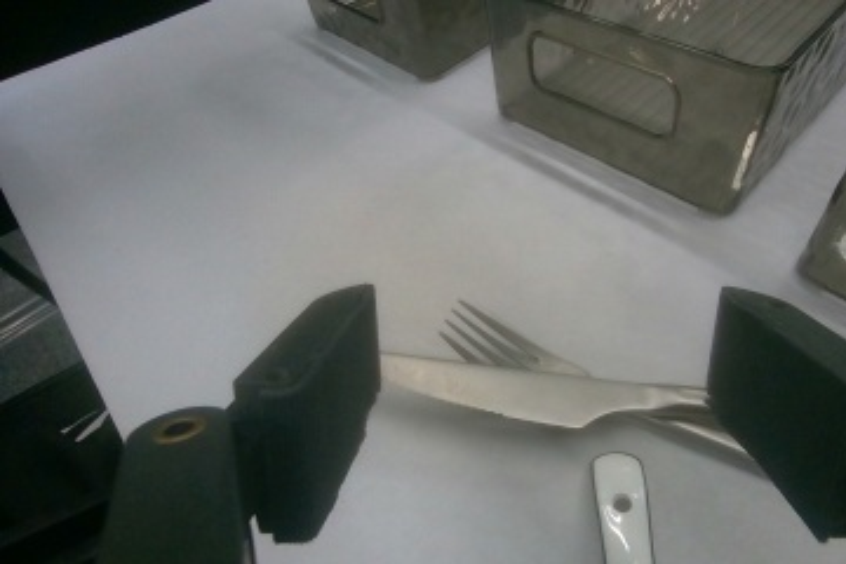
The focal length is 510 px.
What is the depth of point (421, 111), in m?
0.323
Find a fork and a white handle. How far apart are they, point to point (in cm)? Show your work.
Fork: at (485, 344), depth ≈ 21.4 cm
White handle: at (621, 487), depth ≈ 16.6 cm
Difference across the image ≈ 6.1 cm
Depth difference = 21.4 − 16.6 = 4.8 cm
Total distance = √(difference across the image² + depth difference²) = √(6.1² + 4.8²) = 7.8 cm
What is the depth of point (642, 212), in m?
0.251
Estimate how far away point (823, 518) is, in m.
0.072
